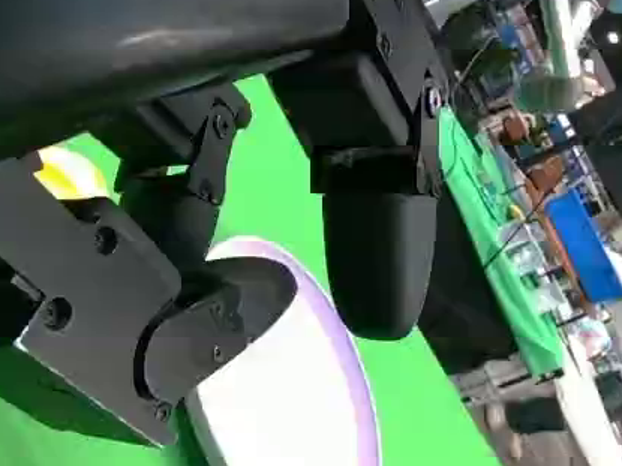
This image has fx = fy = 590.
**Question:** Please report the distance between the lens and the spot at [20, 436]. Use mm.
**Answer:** approximately 233 millimeters

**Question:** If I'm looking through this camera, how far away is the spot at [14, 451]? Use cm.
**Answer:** approximately 22.9 centimeters

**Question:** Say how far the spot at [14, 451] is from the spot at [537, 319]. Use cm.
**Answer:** approximately 104.3 centimeters

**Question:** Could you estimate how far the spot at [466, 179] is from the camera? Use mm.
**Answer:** approximately 1107 millimeters

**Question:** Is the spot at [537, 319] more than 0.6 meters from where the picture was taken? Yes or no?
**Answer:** yes

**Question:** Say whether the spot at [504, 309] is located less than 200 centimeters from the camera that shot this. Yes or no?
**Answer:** yes

